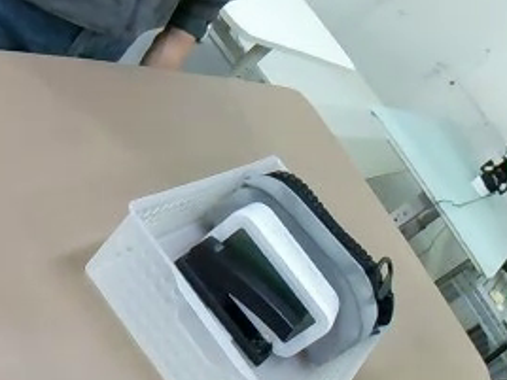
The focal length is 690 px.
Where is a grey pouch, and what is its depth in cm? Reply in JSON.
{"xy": [360, 280], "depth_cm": 62.4}
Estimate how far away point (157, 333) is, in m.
0.503
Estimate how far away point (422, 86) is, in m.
3.441
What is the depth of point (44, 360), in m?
0.445
